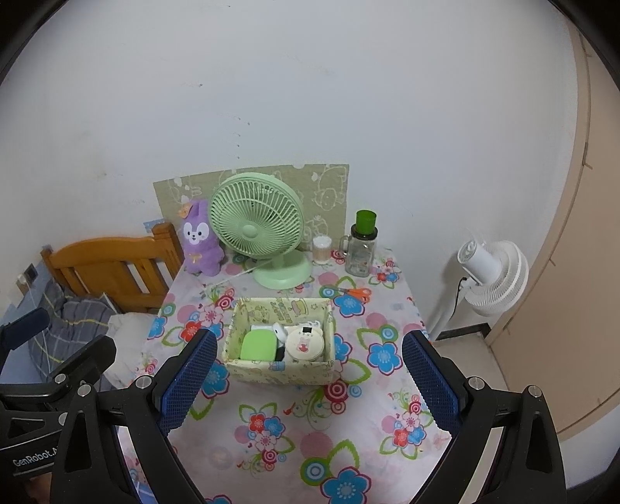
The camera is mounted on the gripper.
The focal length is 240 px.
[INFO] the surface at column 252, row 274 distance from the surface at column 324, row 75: 23 in
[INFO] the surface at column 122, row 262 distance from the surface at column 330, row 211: 33 in
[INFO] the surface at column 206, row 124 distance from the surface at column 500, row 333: 69 in
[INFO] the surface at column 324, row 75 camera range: 18 in
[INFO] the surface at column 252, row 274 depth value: 28 in
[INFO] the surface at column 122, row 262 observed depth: 30 in
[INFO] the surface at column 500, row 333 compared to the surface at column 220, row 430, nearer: The surface at column 220, row 430
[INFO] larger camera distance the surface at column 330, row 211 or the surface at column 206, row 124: The surface at column 330, row 211
